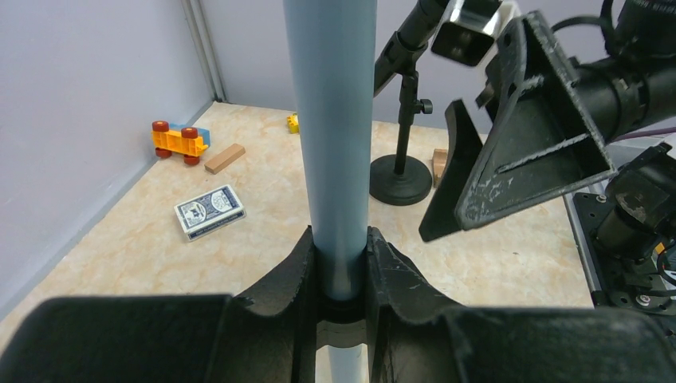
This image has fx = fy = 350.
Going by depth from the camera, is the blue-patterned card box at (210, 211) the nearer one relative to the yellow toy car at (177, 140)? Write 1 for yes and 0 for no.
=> 1
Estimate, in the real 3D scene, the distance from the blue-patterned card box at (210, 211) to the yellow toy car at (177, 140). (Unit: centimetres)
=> Just about 17.9 centimeters.
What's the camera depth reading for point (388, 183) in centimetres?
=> Looks like 55.8 centimeters.
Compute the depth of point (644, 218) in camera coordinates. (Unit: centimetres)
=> Maybe 38.8 centimeters.
